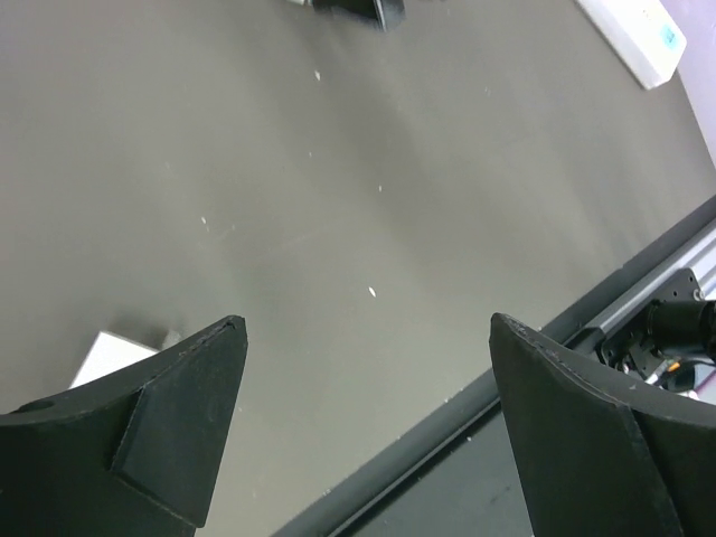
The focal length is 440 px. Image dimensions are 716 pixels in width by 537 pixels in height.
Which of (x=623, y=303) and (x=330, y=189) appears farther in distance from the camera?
(x=623, y=303)

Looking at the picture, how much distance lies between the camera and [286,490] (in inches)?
12.71

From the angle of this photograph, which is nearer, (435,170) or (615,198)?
(435,170)

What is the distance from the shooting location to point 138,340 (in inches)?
11.45

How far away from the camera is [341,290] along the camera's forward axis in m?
0.36

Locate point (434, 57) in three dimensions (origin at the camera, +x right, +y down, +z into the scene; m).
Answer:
(0.068, -0.204, 0.418)

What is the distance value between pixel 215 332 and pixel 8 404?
22.6 centimetres

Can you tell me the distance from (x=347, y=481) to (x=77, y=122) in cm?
32.5

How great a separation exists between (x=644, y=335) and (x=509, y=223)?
214mm

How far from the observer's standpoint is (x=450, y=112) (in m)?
0.42

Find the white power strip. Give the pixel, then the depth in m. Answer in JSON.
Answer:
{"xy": [638, 38], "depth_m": 0.518}

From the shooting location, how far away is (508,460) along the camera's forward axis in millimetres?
403

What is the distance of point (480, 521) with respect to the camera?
1.251ft

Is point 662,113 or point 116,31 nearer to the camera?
point 116,31

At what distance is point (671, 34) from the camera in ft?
1.77

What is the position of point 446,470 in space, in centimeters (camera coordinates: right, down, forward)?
(7.2, 17.5, 37.7)

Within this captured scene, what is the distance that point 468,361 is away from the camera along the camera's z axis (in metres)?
0.40

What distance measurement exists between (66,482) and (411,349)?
32.8cm
